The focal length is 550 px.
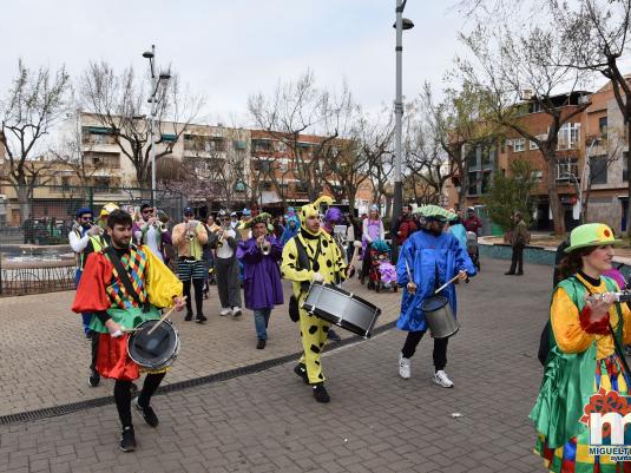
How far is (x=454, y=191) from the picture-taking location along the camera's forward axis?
6126cm

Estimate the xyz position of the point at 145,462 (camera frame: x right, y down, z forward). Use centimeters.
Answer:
(-124, 166, 400)

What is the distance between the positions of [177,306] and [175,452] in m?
1.11

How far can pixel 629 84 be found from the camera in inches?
1277

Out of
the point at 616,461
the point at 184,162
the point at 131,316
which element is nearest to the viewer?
the point at 616,461

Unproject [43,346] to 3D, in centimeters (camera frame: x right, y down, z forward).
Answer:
(-378, 152, 759)

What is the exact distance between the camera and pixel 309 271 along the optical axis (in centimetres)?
536

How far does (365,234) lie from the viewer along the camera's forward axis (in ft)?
42.4

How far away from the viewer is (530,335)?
26.0ft

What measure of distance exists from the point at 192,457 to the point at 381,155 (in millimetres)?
32180

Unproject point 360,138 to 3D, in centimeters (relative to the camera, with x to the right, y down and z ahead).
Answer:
(272, -593, 3308)

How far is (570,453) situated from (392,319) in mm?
6448

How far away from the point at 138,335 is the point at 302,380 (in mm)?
2398

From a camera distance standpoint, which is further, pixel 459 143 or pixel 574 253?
pixel 459 143

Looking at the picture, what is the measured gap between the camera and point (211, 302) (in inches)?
437

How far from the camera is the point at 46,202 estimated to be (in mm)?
14125

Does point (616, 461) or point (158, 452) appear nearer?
point (616, 461)

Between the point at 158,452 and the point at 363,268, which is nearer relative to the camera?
the point at 158,452

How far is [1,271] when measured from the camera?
12.6m

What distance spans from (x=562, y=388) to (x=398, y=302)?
7.93m

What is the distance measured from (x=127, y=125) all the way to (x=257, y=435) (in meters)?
27.1

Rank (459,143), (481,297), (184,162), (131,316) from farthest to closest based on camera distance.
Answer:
1. (184,162)
2. (459,143)
3. (481,297)
4. (131,316)

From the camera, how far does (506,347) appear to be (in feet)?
23.9
